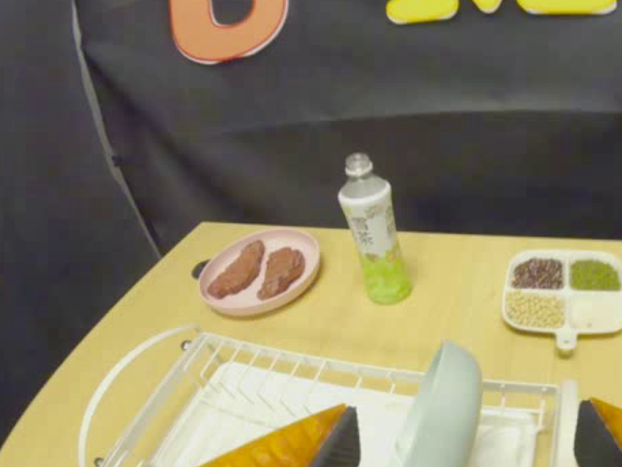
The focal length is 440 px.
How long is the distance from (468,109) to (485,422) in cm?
51.1

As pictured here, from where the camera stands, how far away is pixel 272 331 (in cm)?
58.5

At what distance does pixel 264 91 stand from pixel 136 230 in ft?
1.812

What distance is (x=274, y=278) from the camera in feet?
2.192

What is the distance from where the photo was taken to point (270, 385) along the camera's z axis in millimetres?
475

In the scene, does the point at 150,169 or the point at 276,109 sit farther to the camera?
the point at 150,169

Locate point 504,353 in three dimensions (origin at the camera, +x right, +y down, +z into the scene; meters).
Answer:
(0.206, 0.155, 0.434)

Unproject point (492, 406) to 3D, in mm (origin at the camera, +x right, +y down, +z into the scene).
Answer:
(159, 191, 360)

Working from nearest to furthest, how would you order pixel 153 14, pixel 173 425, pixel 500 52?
1. pixel 173 425
2. pixel 500 52
3. pixel 153 14

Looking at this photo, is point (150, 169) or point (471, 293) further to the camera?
point (150, 169)

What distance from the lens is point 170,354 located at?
0.590 metres

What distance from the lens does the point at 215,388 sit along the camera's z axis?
1.627 feet

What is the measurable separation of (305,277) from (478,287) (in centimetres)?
25.6

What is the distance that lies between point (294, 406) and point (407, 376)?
0.142 meters

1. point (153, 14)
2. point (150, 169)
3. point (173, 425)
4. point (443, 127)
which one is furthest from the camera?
point (150, 169)

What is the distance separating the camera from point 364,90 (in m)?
0.682

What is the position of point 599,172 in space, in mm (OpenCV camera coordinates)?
(438, -116, 567)

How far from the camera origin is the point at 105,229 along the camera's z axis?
986 millimetres

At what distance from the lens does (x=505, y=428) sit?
33.7 cm

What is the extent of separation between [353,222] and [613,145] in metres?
0.419

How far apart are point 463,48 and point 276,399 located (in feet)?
1.944

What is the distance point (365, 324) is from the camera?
549mm
